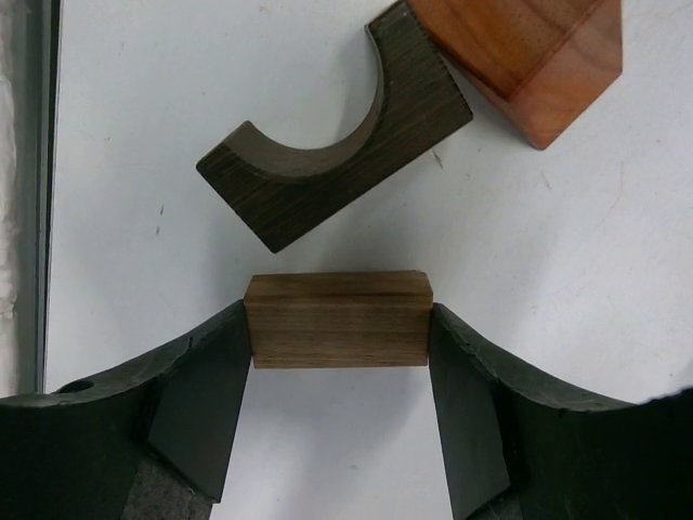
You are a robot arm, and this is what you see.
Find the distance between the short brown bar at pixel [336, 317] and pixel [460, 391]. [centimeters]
Estimated: 4.8 centimeters.

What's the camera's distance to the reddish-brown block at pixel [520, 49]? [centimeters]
I'd say 9.1 centimeters.

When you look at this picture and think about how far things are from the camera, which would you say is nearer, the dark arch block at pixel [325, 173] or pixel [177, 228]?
The dark arch block at pixel [325, 173] is closer to the camera.

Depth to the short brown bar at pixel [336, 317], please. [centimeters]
Maybe 13.3 centimeters.

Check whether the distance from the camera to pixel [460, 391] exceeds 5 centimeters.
yes

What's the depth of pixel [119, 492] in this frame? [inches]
Looks like 2.7 inches.

